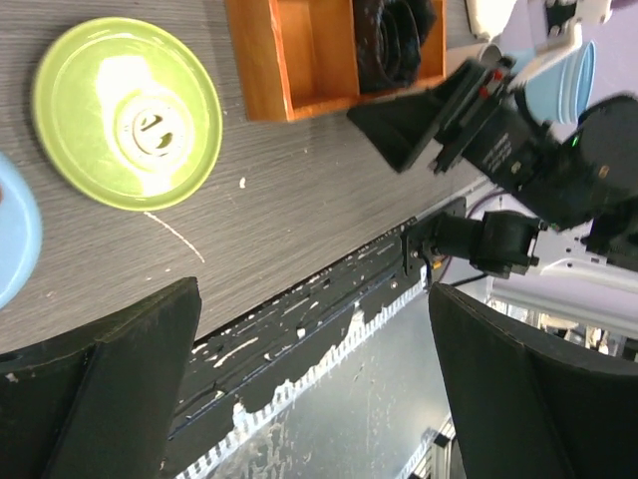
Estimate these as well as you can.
[request] Say how far the tool tip is from the green lid at (127, 112).
[reply] approx 17.6 cm
[request] Say how far the tool tip is from the blue lid at (21, 224).
[reply] approx 16.2 cm
